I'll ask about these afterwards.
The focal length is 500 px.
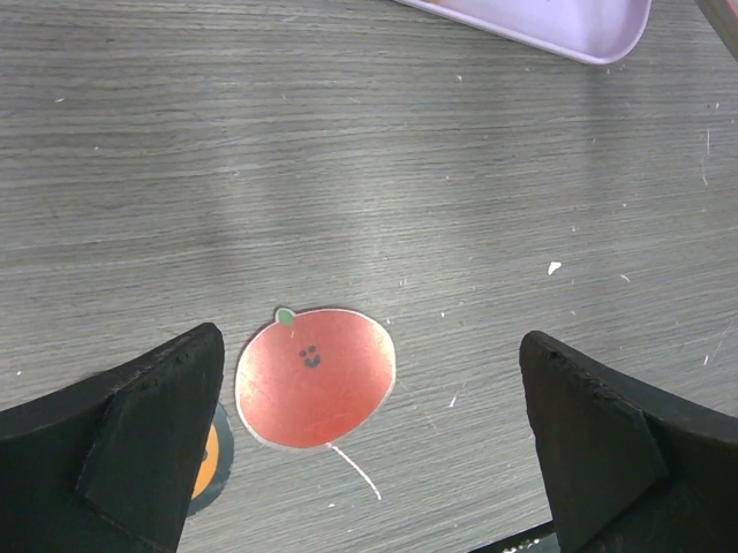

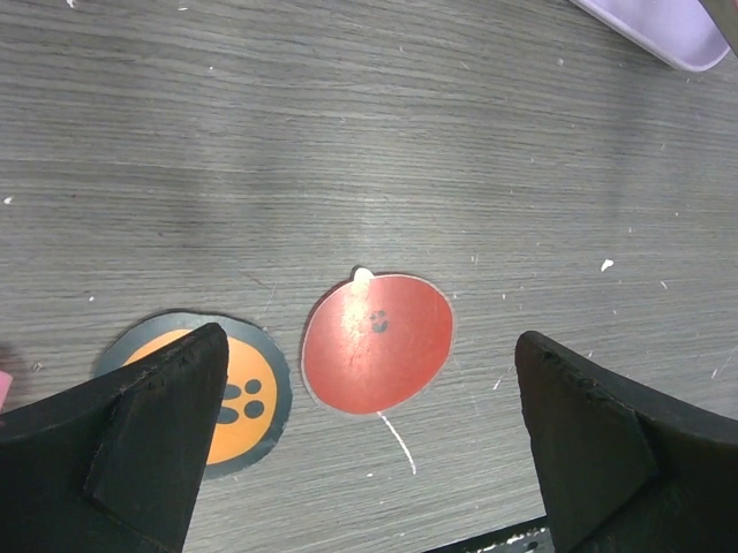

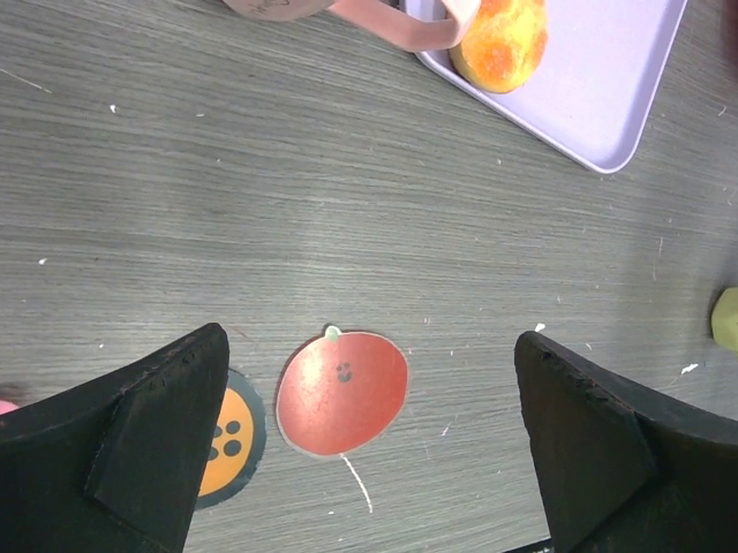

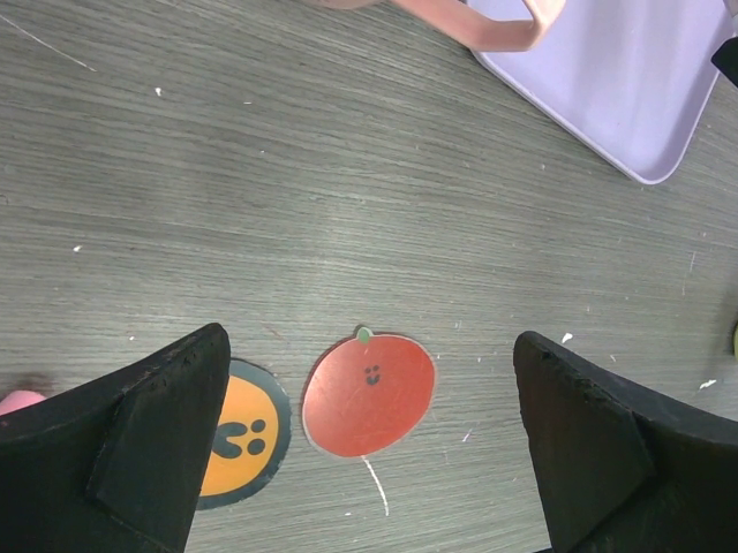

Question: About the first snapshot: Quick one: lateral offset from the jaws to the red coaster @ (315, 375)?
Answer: 31 mm left.

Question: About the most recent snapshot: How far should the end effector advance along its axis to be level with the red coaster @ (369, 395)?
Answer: That'd be 54 mm.

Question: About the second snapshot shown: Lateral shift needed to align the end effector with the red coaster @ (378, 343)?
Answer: Roughly 3 mm right for the red coaster @ (378, 343).

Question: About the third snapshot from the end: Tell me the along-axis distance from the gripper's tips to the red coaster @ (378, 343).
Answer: About 60 mm along the axis.

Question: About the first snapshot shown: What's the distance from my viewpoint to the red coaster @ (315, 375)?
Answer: Approximately 268 mm.

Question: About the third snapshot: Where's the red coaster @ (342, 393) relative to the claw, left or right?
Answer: Left, that's it.

